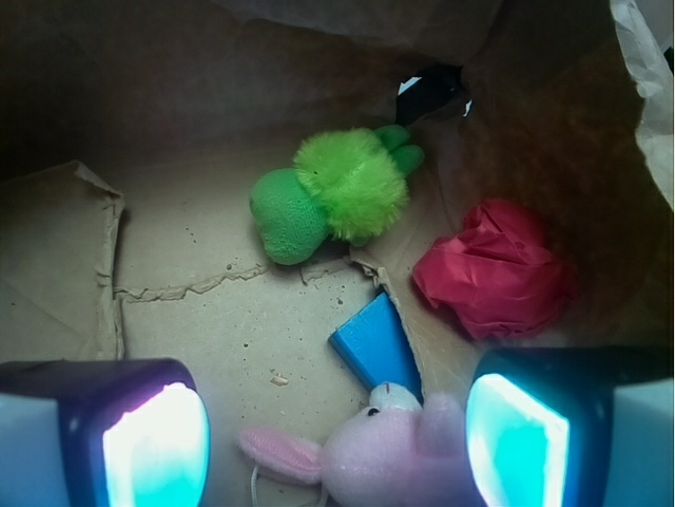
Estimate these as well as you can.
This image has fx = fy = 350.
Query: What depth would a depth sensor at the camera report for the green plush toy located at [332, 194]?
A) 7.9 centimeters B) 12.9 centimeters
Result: B)
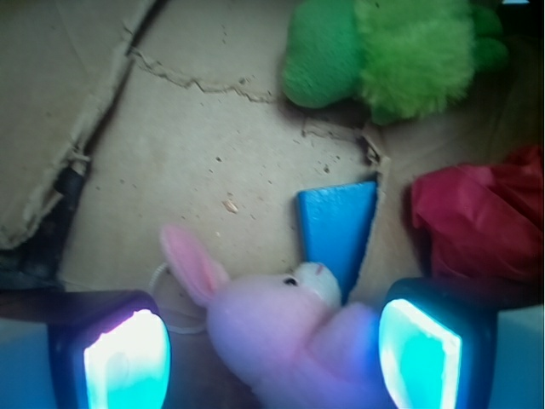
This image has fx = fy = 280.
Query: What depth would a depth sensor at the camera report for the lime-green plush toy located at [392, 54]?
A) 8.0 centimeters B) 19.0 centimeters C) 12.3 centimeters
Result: A)
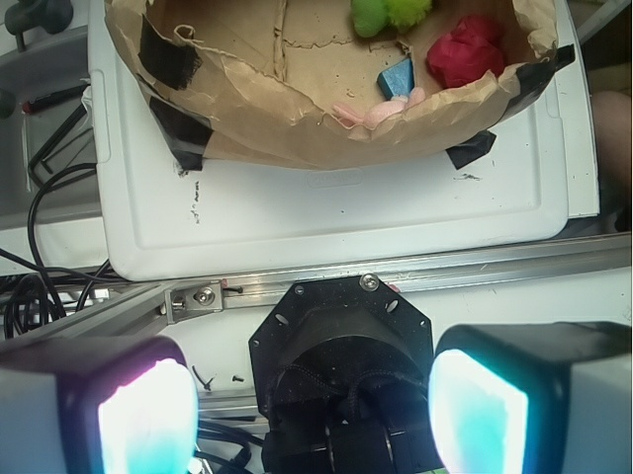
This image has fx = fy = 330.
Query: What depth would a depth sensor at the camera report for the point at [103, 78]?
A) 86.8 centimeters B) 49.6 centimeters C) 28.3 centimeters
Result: C)
